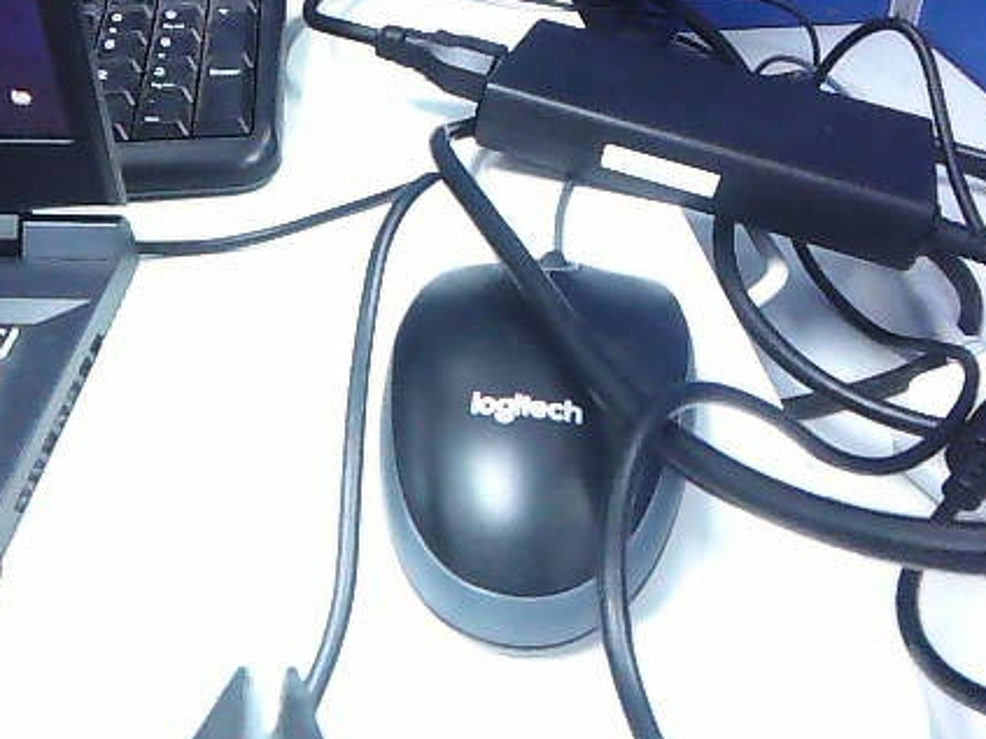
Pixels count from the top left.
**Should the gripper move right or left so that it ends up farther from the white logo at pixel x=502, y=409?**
Left

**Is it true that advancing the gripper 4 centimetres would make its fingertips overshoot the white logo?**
No

